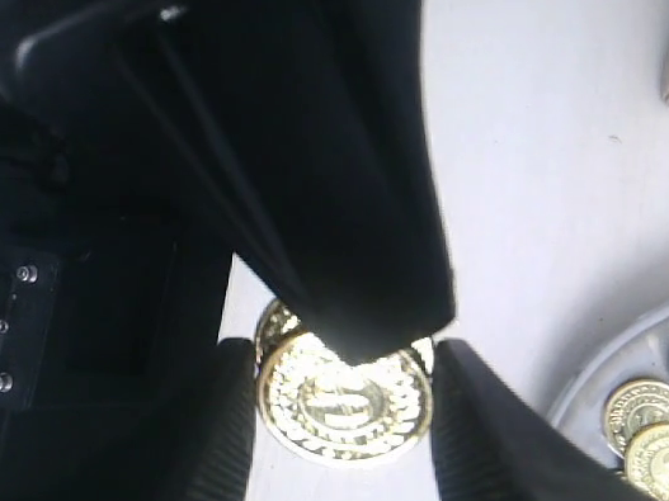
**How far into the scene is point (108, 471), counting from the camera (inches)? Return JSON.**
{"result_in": 3.0}

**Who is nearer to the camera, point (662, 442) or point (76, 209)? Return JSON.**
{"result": "point (662, 442)"}

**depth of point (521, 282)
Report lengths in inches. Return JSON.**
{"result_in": 10.5}

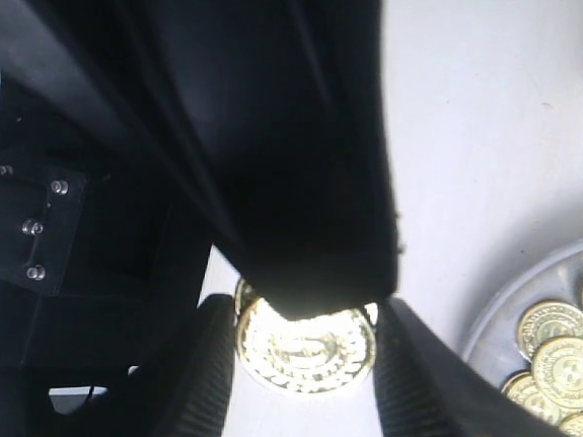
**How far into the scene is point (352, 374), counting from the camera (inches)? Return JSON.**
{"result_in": 4.8}

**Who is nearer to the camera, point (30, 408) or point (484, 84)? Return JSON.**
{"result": "point (484, 84)"}

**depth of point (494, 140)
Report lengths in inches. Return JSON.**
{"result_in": 10.0}

